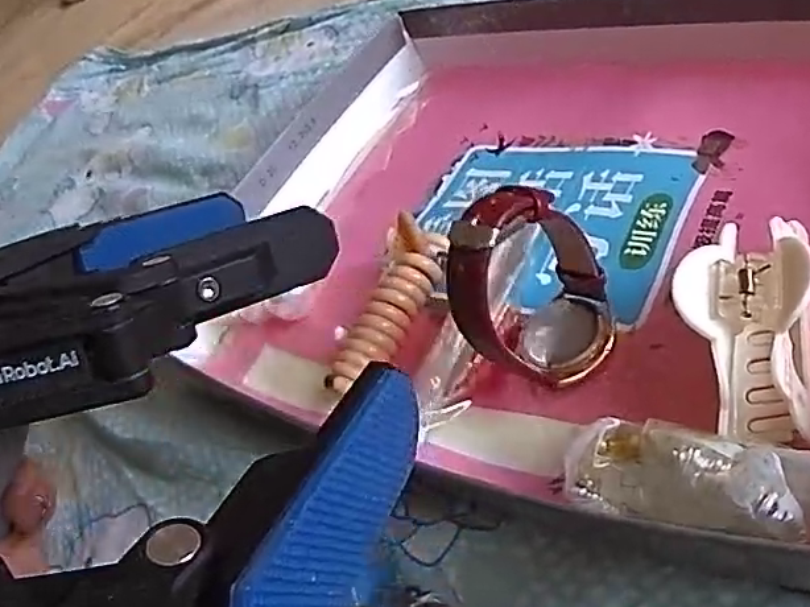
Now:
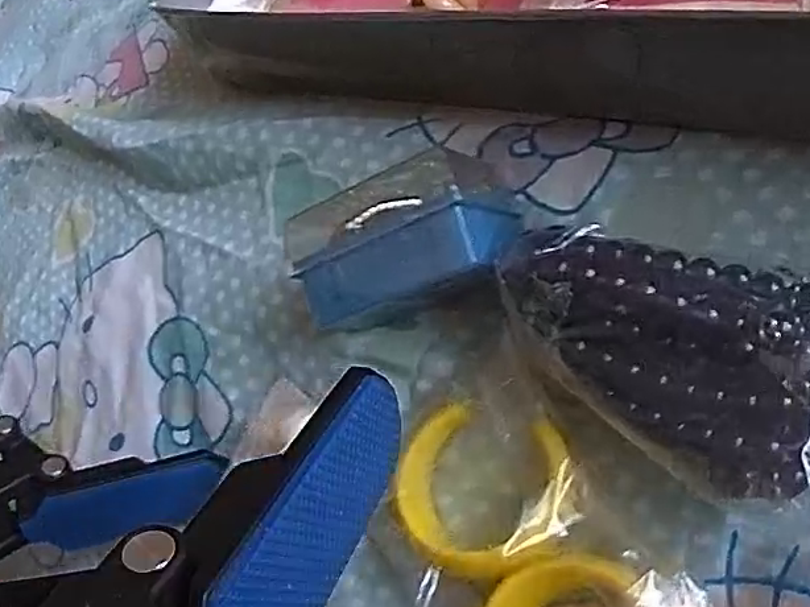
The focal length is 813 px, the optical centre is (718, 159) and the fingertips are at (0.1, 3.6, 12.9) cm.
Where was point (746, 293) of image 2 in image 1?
out of view
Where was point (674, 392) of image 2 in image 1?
out of view
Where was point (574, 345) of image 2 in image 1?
out of view
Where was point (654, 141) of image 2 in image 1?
[488, 522]
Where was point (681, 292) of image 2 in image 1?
out of view
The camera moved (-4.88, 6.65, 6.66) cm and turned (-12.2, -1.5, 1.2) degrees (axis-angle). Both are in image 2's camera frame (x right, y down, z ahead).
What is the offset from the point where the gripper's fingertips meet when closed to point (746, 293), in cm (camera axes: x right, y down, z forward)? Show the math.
Match in image 1: out of view, so can't triangulate
Estimated depth: about 13.3 cm
Right of the camera = (x - centre x) * depth / focal length = (746 - 718) * 13.3 / 813 = 0.5 cm
Down from the camera = (y - centre y) * depth / focal length = (293 - 159) * 13.3 / 813 = 2.2 cm
From the fingertips = (right, down, depth) - fingertips = (0.5, 2.2, 13.3) - (0.1, 3.6, 12.9) = (0.4, -1.4, 0.4) cm
If I closed now, would that point be between the fingertips? maybe
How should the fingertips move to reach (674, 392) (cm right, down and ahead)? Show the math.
Match in image 1: out of view, so can't triangulate
Estimated depth: about 12.9 cm
Right of the camera = (x - centre x) * depth / focal length = (674 - 718) * 12.9 / 813 = -0.7 cm
Down from the camera = (y - centre y) * depth / focal length = (392 - 159) * 12.9 / 813 = 3.7 cm
From the fingertips = (right, down, depth) - fingertips = (-0.7, 3.7, 12.9) - (0.1, 3.6, 12.9) = (-0.8, 0.1, 0.0) cm
If I closed now, would that point be between the fingertips? yes
